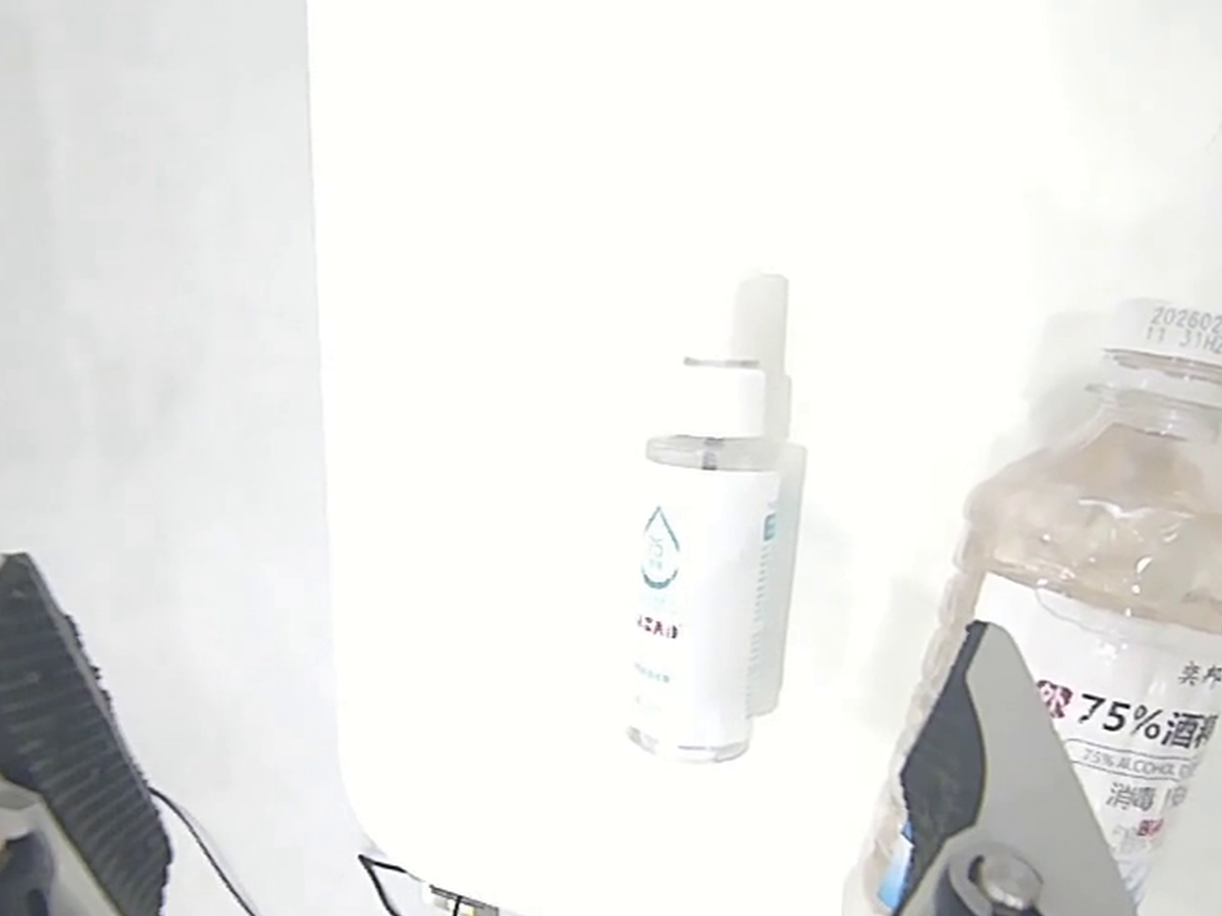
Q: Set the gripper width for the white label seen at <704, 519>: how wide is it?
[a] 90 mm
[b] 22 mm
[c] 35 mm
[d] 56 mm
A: c
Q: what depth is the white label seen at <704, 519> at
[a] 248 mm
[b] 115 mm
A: a
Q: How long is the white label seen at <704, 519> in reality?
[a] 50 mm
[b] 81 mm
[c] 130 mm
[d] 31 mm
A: b
